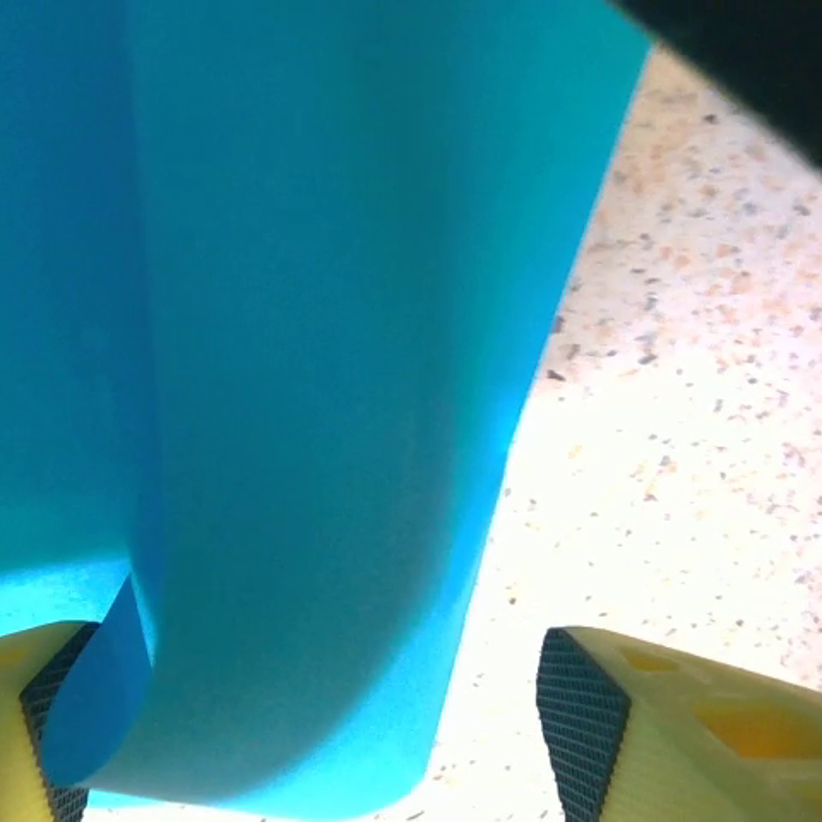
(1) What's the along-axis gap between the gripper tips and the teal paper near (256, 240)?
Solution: 26 millimetres
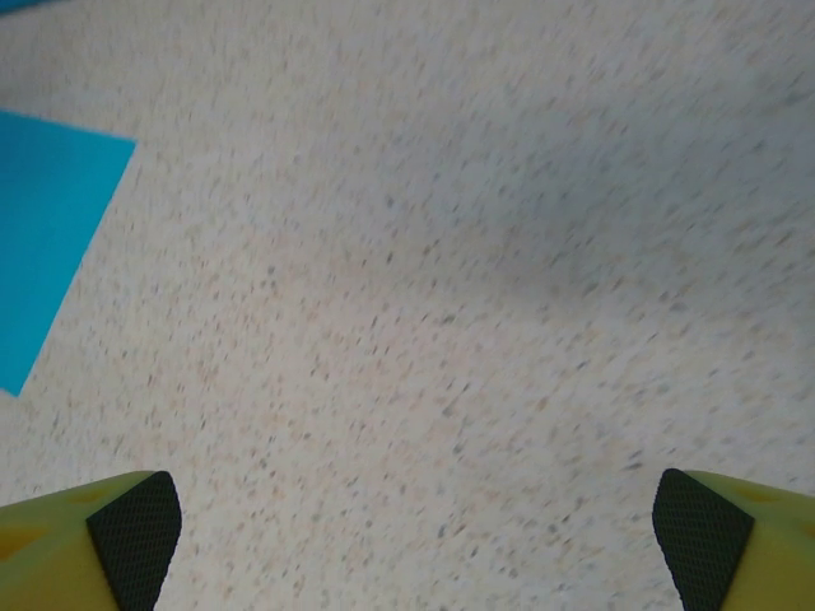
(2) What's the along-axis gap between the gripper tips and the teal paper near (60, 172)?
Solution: 304 millimetres
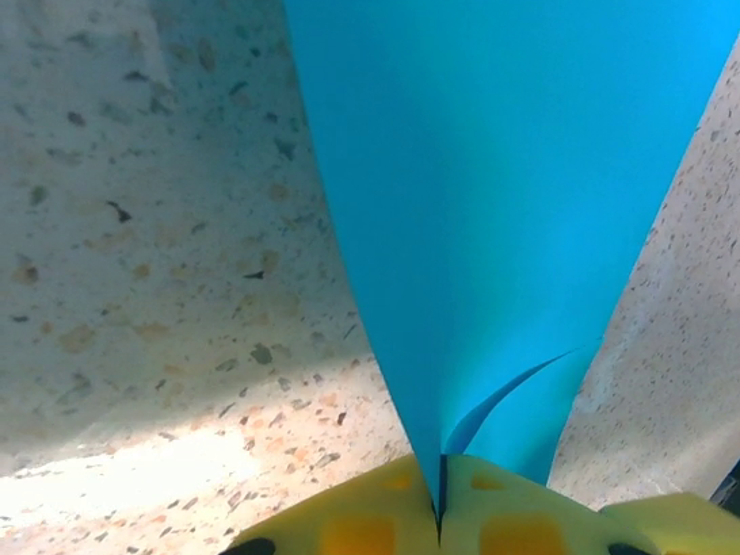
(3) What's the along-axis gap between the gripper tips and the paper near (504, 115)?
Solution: 31 millimetres
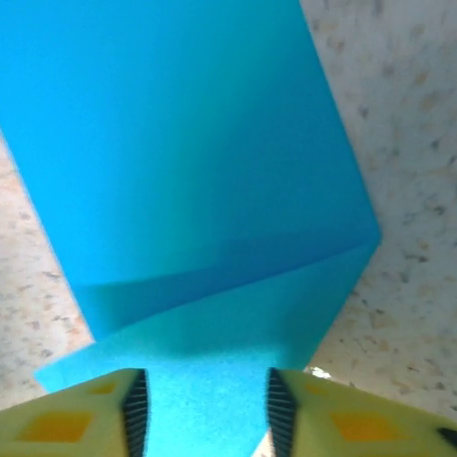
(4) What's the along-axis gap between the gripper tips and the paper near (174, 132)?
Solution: 31 millimetres
